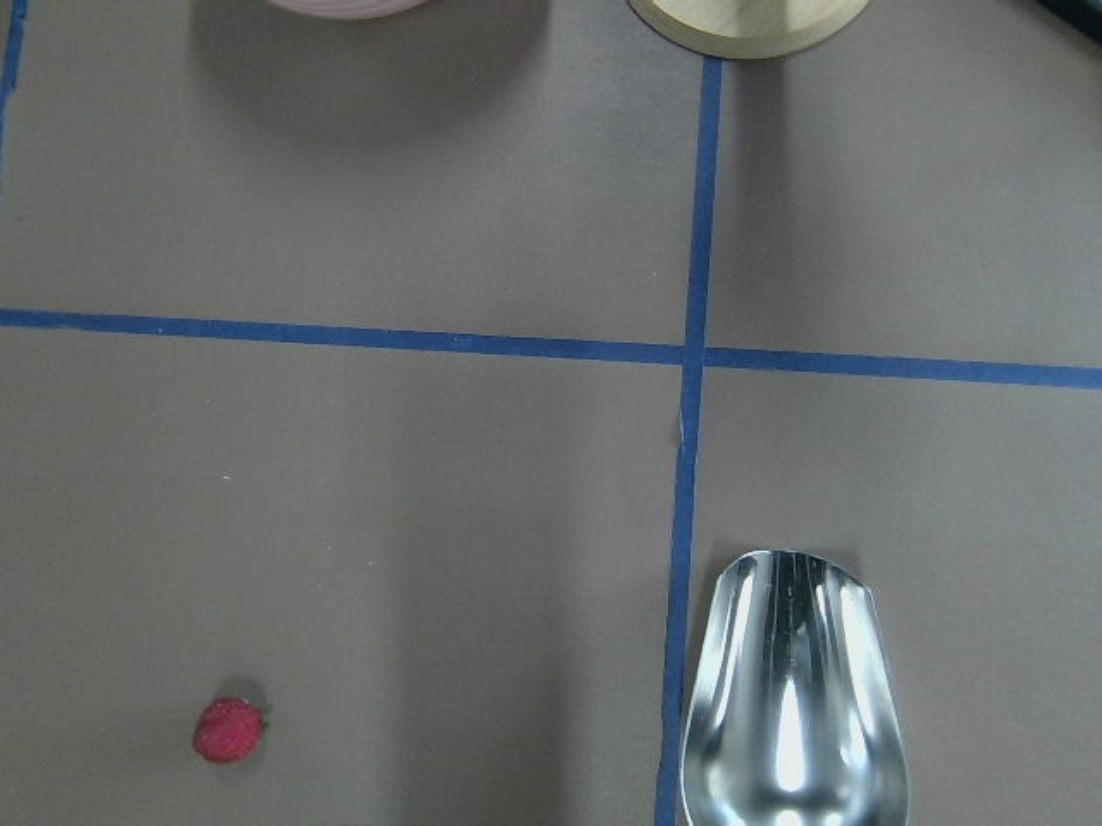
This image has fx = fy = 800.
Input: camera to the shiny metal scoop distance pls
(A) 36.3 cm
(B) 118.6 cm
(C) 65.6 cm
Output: A
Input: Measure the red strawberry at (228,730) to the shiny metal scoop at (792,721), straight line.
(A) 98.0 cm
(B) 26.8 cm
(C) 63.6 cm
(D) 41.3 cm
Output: B
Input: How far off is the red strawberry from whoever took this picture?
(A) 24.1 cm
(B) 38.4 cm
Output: B
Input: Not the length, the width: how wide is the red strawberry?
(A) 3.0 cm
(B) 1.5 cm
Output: A
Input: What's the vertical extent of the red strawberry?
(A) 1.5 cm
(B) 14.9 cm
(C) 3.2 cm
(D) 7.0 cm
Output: C
